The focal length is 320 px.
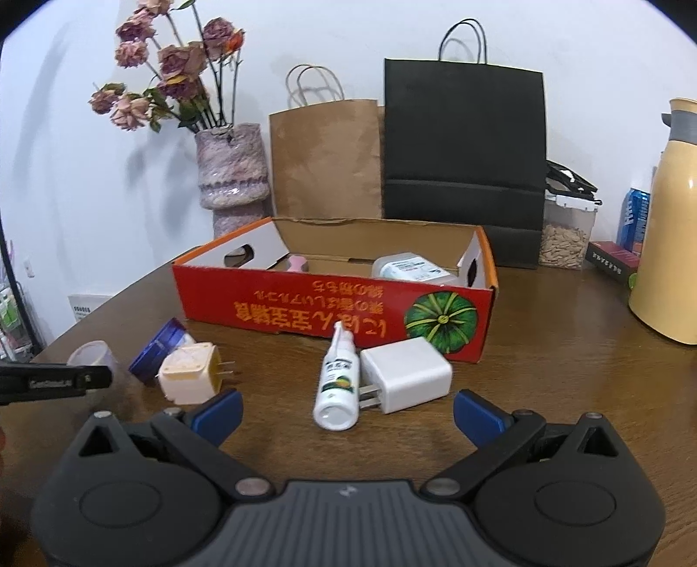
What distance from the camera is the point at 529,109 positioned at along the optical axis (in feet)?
1.132

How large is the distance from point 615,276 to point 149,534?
0.622 meters

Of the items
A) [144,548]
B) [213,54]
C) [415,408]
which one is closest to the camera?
[144,548]

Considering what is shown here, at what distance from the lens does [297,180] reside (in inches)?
20.46

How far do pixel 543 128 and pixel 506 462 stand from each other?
1.596 ft

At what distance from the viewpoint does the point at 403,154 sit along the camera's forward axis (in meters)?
0.426

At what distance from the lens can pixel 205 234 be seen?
2.201 ft

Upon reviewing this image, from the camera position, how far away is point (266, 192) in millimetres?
537

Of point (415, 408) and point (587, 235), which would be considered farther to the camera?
point (587, 235)

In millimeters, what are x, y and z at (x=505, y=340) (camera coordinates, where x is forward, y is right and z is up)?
(284, 150, -24)

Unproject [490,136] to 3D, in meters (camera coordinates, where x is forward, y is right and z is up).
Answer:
(0.384, 0.203, 0.257)

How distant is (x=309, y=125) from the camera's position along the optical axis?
0.477m

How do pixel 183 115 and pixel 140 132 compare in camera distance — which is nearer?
pixel 183 115

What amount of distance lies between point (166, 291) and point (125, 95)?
1.147 feet

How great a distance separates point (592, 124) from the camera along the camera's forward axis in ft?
1.311

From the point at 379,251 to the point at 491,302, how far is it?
26.3 centimetres

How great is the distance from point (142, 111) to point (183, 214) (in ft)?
1.002

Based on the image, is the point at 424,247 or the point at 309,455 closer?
the point at 309,455

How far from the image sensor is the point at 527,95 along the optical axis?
33.7 centimetres

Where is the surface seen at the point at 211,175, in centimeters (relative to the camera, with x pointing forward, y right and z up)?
(47.2, -23.1, 23.4)

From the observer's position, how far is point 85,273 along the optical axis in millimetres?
819

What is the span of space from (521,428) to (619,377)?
246 millimetres

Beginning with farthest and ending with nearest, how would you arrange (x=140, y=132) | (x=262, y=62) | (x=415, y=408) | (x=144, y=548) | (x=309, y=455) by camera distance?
(x=140, y=132)
(x=262, y=62)
(x=415, y=408)
(x=309, y=455)
(x=144, y=548)
